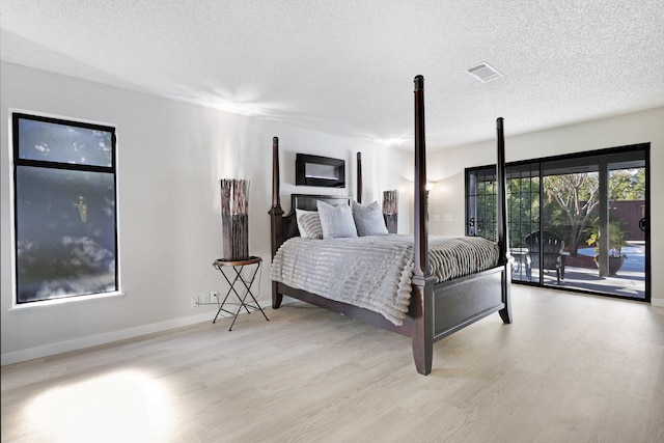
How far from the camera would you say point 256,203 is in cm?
415

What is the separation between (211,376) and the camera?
2414 mm

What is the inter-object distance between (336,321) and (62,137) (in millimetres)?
3134

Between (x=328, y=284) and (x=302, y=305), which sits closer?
(x=328, y=284)

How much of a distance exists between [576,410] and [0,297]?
4027mm

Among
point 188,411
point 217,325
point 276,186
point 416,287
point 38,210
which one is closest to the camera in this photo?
point 188,411

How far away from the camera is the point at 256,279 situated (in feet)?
13.4

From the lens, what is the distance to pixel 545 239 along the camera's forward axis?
5031 mm

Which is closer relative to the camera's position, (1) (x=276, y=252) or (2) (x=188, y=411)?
(2) (x=188, y=411)

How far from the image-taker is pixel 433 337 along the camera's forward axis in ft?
8.18

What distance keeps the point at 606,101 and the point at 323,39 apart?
3313 mm

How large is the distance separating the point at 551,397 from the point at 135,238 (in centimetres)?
359

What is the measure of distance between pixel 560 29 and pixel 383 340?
276 centimetres

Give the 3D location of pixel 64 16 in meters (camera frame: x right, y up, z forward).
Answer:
(-1.70, 1.31, 2.13)

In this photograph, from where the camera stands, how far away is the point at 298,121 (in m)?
4.34

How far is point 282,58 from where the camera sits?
271 centimetres

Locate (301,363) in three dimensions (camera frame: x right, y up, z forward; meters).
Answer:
(-0.24, -1.10, 2.60)

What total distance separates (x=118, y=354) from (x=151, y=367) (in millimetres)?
490

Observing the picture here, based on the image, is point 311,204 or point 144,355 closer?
point 144,355

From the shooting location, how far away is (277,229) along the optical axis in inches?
164

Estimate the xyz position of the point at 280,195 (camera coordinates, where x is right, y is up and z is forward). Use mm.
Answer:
(-666, 336, 4355)

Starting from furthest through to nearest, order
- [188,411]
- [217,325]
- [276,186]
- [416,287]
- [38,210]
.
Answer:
[276,186], [217,325], [38,210], [416,287], [188,411]

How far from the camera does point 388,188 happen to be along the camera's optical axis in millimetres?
5848
